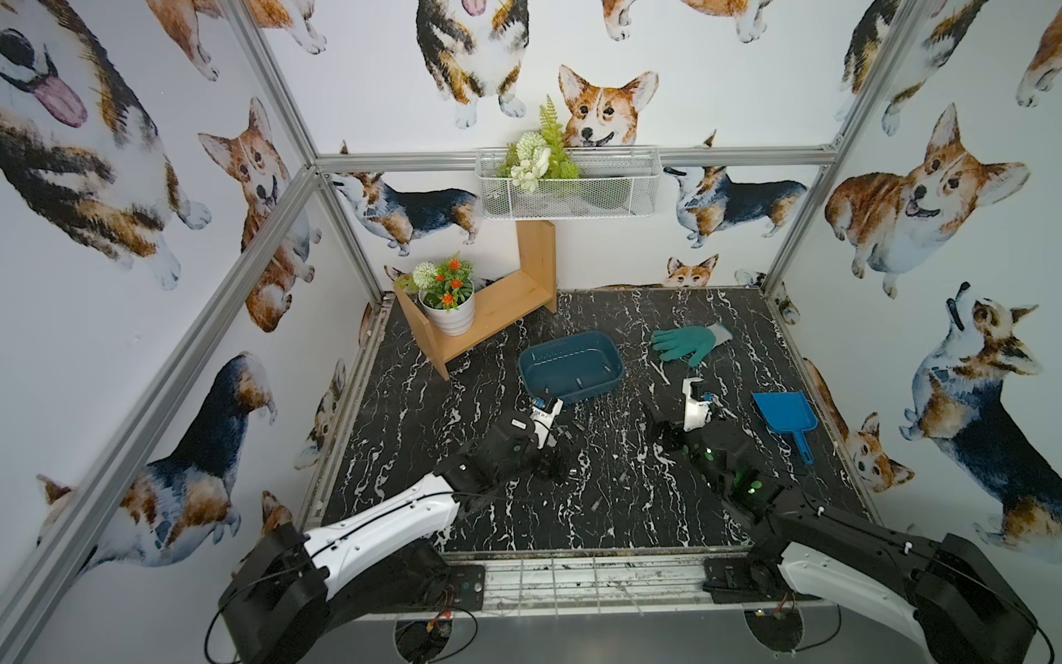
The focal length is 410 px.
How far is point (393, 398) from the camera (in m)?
1.016
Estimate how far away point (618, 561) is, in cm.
78.7
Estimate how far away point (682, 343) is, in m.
1.108
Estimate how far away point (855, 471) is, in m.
0.943
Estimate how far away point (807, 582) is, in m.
0.608
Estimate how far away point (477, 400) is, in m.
1.011
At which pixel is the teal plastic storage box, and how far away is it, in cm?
(555, 371), 107.6 cm
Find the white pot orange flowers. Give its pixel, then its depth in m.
(446, 295), 0.945 m
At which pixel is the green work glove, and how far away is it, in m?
(698, 342), 1.104 m
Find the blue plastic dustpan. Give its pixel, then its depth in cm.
(790, 411), 97.4 cm
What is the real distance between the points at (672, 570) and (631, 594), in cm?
9.0
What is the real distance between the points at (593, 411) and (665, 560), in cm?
33.4
